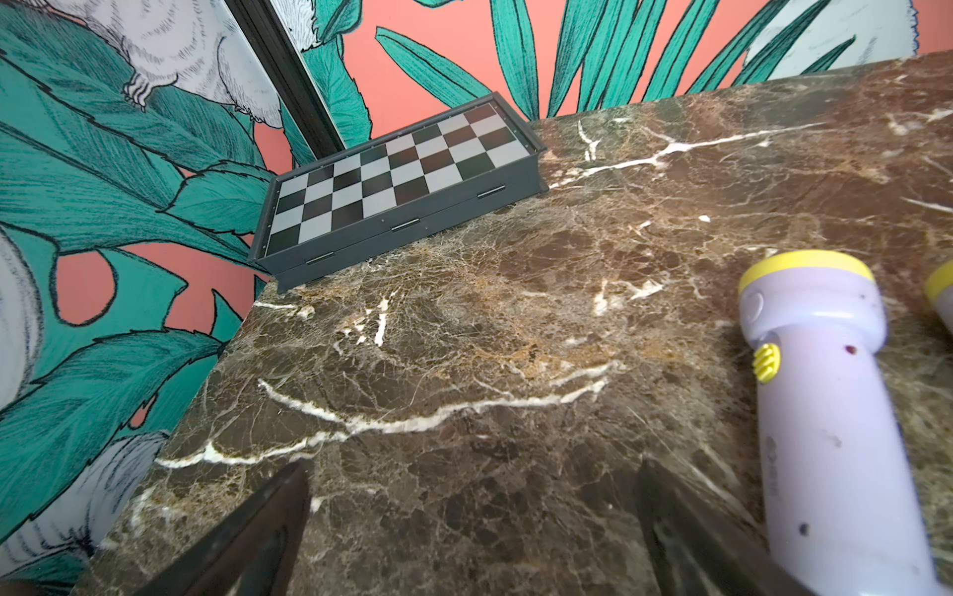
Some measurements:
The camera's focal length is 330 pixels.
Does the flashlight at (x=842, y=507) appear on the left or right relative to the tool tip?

right

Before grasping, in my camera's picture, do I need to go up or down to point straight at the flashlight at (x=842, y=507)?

down

